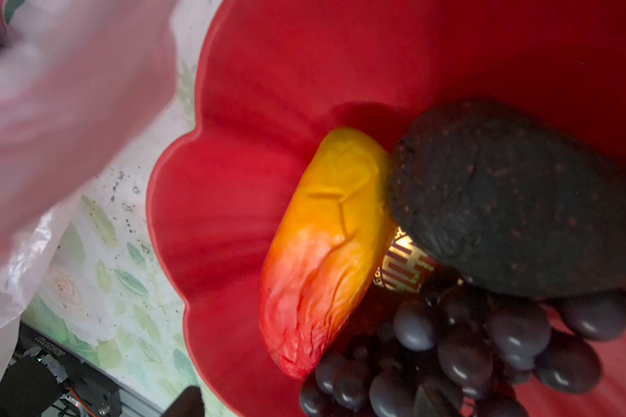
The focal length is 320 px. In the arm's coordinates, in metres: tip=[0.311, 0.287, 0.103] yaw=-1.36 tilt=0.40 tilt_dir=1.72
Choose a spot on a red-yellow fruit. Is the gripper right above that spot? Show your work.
Red-yellow fruit: pixel (326, 255)
Spot straight below the gripper: (354, 305)
Error right in the image ≈ -0.012 m
Error up in the image ≈ 0.020 m
Image right, in the arm's axes = (cos(yaw), sin(yaw)) = (cos(-1.36), sin(-1.36)) = (0.209, -0.978)
Image up, in the arm's axes = (-sin(yaw), cos(yaw)) = (0.978, 0.209)
Move = error right · image right + error up · image up = -0.012 · (0.209, -0.978) + 0.020 · (0.978, 0.209) = (0.017, 0.016) m
New position = tip + move = (0.311, 0.287) + (0.017, 0.016) = (0.328, 0.303) m
Distance to move = √(0.017² + 0.016²) = 0.023 m
Lined up (within 0.02 m)? 0.023 ≥ 0.02, so no
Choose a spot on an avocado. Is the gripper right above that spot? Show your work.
Avocado: pixel (518, 202)
Spot straight below the gripper: (354, 305)
Error right in the image ≈ 0.044 m
Error up in the image ≈ 0.055 m
Image right, in the arm's axes = (cos(yaw), sin(yaw)) = (cos(-1.36), sin(-1.36)) = (0.209, -0.978)
Image up, in the arm's axes = (-sin(yaw), cos(yaw)) = (0.978, 0.209)
Move = error right · image right + error up · image up = 0.044 · (0.209, -0.978) + 0.055 · (0.978, 0.209) = (0.063, -0.032) m
New position = tip + move = (0.311, 0.287) + (0.063, -0.032) = (0.374, 0.255) m
Distance to move = √(0.063² + (-0.032)²) = 0.071 m
Lined up (within 0.02 m)? 0.071 ≥ 0.02, so no
